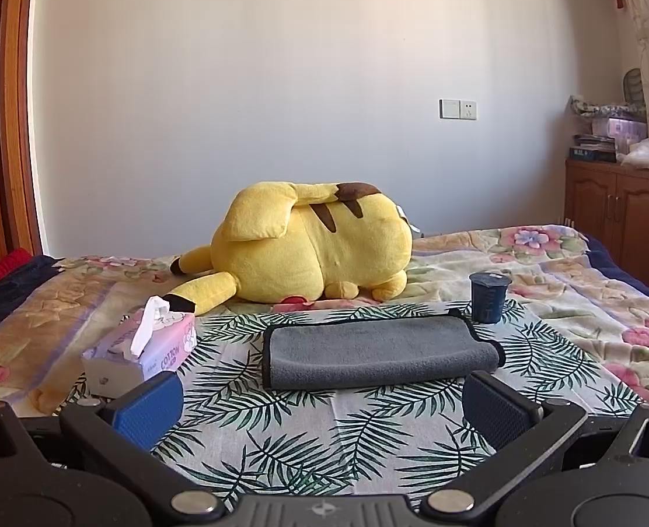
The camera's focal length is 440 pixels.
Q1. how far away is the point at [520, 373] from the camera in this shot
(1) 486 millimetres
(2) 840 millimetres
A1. (1) 486 millimetres

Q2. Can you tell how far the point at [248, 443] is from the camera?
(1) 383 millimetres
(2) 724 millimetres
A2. (1) 383 millimetres

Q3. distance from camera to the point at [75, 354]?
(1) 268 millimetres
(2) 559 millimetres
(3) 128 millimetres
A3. (2) 559 millimetres

